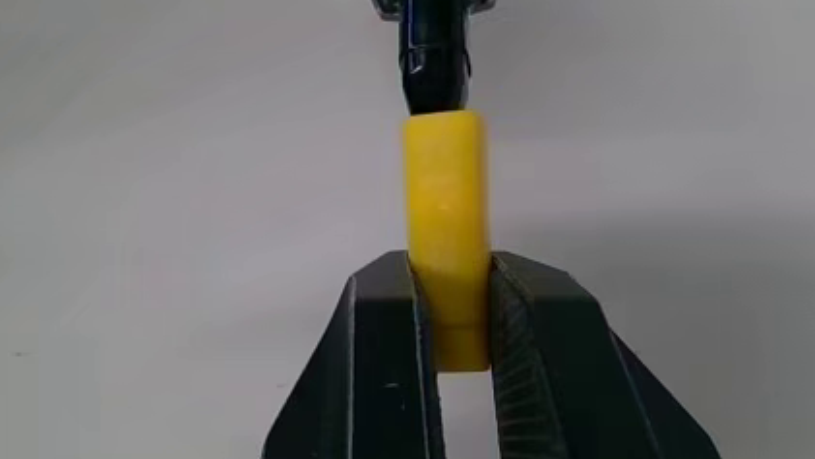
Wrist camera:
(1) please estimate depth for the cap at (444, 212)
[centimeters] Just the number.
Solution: 9.4
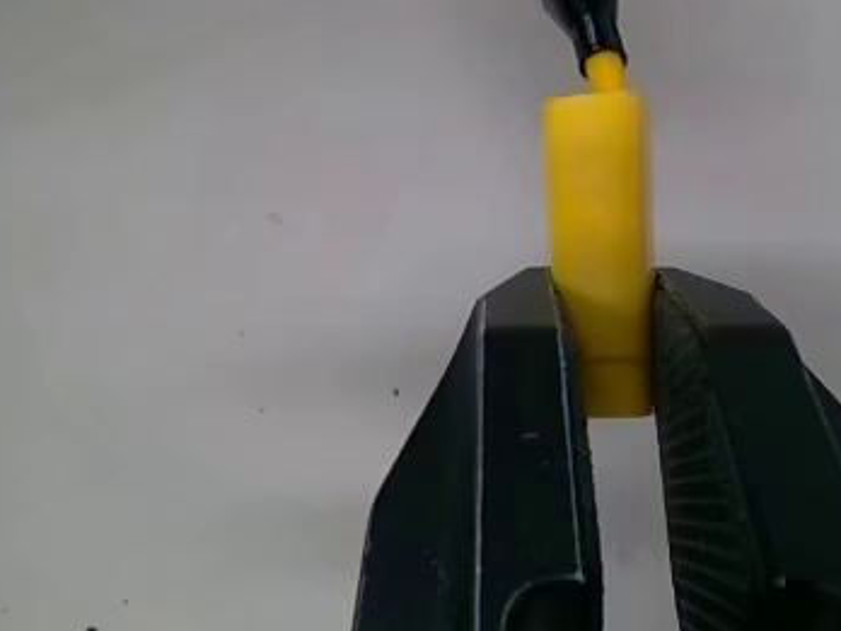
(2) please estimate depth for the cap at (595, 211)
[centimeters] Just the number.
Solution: 9.2
